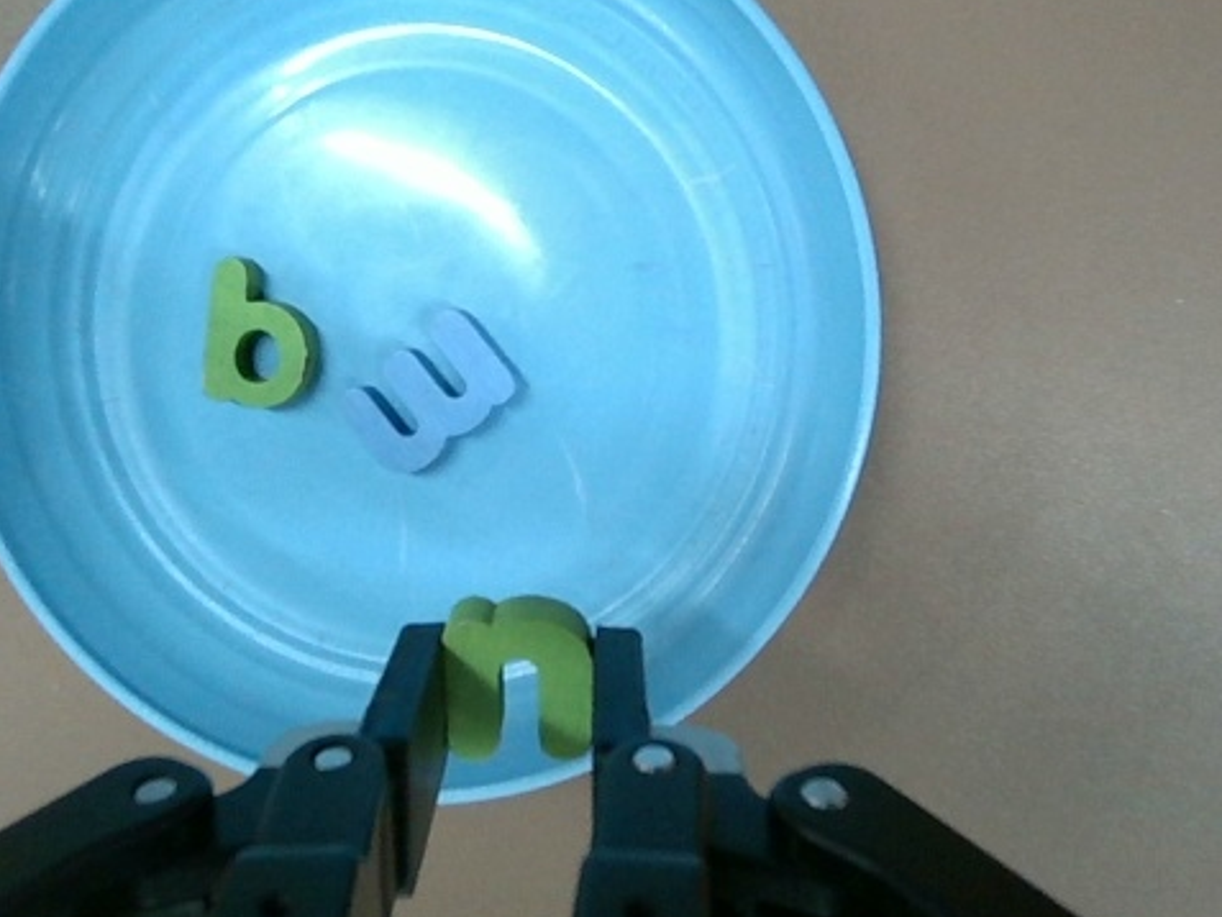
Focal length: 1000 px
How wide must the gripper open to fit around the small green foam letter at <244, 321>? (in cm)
2.4 centimeters
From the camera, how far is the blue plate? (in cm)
22.1 centimeters
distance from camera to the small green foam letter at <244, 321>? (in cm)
22.2 centimeters
